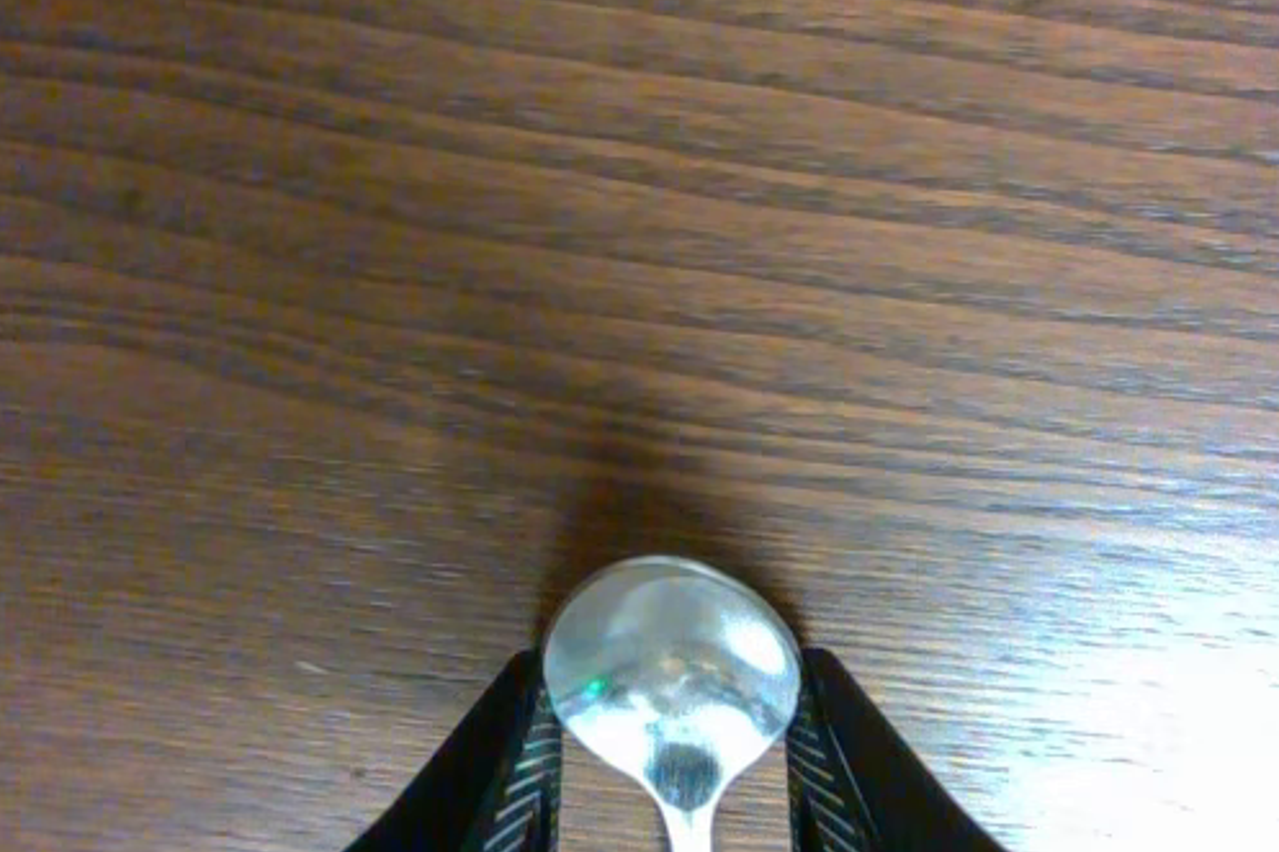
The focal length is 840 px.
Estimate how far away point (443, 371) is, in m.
0.090
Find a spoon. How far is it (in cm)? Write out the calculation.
Position in the image: (670, 652)
Opposite edges: (595, 577), (749, 766)
Apparent size = sqrt((749 - 595)^2 + (766 - 577)^2) = 244 px
Actual size ≈ 2.7 cm
Distance from the camera = focal length * actual size / apparent size = 840 * 2.7 / 244 = 9.3 cm
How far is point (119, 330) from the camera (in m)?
0.089
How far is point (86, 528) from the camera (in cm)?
9.4
